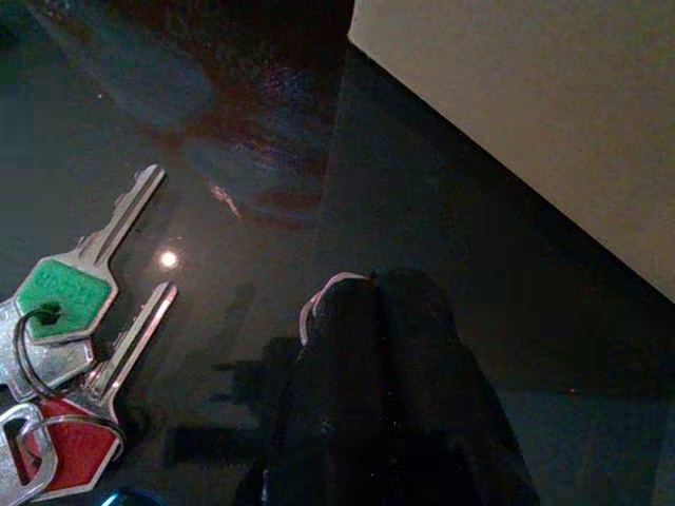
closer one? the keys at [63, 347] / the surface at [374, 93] The keys at [63, 347]
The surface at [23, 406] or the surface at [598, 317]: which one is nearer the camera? The surface at [23, 406]
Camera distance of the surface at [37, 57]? 12.9 cm
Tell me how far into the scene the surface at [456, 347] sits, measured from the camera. 6.9 cm
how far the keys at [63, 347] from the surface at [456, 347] 9.7 cm
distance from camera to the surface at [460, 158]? 13.5 cm
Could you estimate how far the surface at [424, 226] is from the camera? 12.8 cm
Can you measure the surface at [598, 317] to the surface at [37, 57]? 18.8 cm
